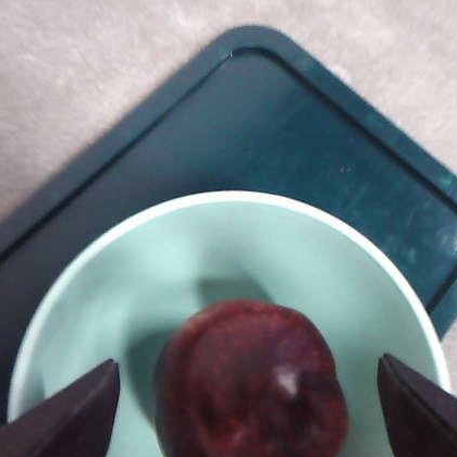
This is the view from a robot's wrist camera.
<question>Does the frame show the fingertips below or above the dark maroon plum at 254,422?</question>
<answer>above</answer>
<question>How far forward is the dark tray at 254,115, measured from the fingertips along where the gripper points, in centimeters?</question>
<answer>12.9</answer>
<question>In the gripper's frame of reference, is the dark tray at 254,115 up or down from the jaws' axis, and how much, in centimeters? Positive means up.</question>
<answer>5.0</answer>
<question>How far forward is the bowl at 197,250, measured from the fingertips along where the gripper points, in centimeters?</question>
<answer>5.8</answer>
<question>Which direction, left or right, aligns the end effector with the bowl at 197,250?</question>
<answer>left</answer>
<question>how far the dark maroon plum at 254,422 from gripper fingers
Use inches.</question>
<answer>0.7</answer>
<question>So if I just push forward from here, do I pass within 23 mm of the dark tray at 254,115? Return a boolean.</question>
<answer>false</answer>
